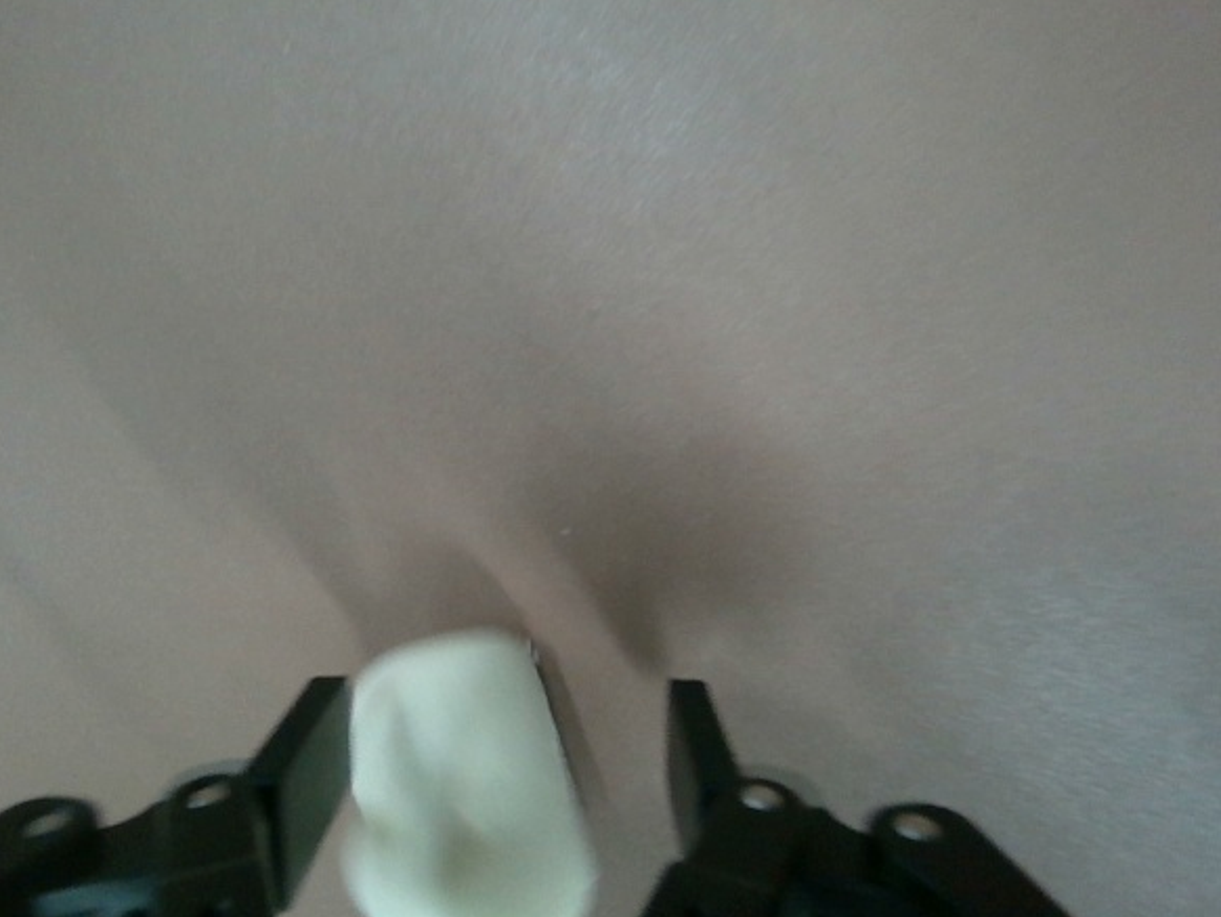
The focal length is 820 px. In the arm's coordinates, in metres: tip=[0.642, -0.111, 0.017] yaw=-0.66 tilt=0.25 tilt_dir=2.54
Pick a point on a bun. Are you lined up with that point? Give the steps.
Bun: at (468, 785)
Spot straight below the gripper: (505, 746)
Offset right in the image ≈ -0.005 m
Offset up in the image ≈ -0.004 m
Image right, in the arm's axes = (cos(yaw), sin(yaw)) = (cos(-0.66), sin(-0.66)) = (0.790, -0.613)
Image up, in the arm's axes = (-sin(yaw), cos(yaw)) = (0.613, 0.790)
Move = offset right × image right + offset up × image up = -0.005 × (0.790, -0.613) + (-0.004) × (0.613, 0.790) = (-0.006, 0.000) m
Target = tip + move = (0.642, -0.111) + (-0.006, 0.000) = (0.636, -0.111) m
Length of the move = √((-0.006)² + 0.000²) = 0.006 m
Lined up (within 0.02 m)? 0.006 < 0.02, so yes
